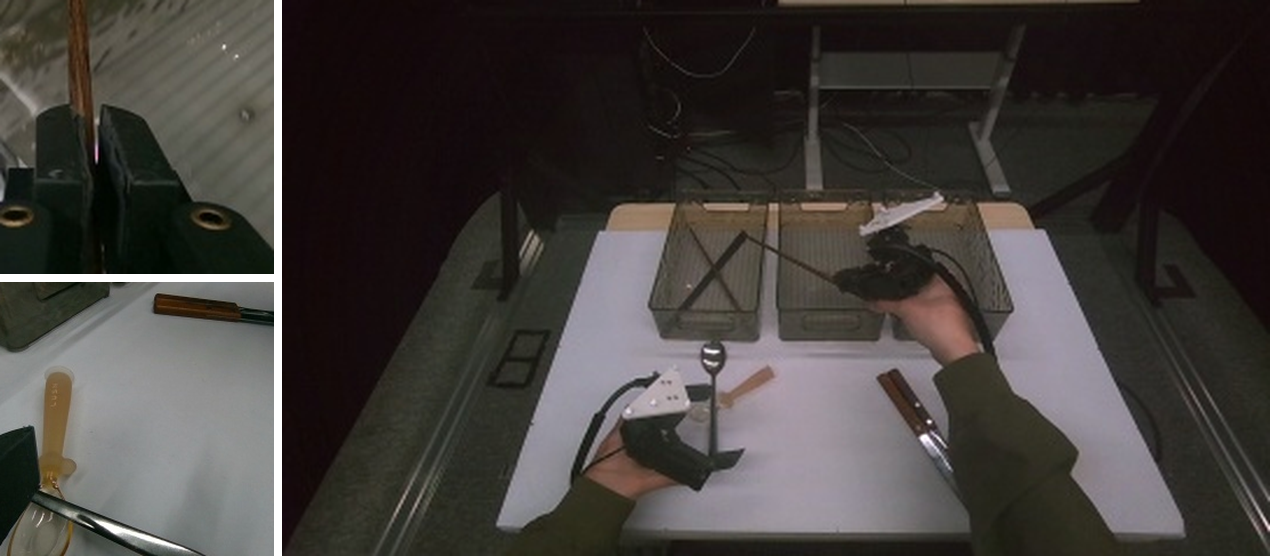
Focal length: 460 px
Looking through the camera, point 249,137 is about 26 cm away.
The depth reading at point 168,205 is 8 cm.
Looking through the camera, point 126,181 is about 8 cm away.
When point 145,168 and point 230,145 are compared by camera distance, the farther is point 230,145.
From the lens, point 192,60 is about 28 cm away.
